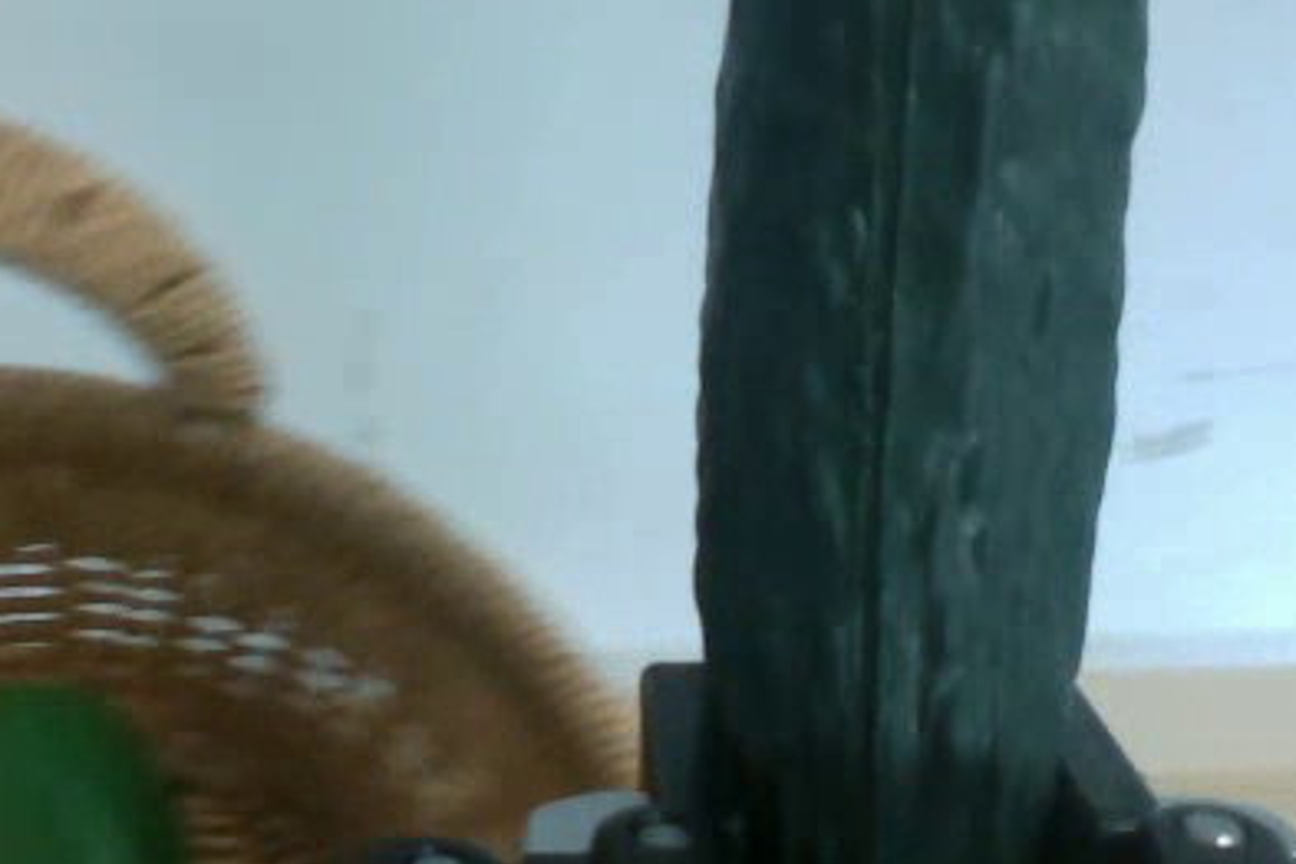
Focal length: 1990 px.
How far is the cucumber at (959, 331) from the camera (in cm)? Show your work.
Real span ≈ 2.9 cm
Endpoints: (702, 305), (1115, 348)
Span in pixels = sqrt((1115 - 702)^2 + (348 - 305)^2) = 415 px
Depth = focal length * real span / span in pixels = 1990 * 2.9 / 415 = 13.9 cm
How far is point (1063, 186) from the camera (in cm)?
13.6
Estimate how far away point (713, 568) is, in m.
0.149
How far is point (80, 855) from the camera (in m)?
0.304
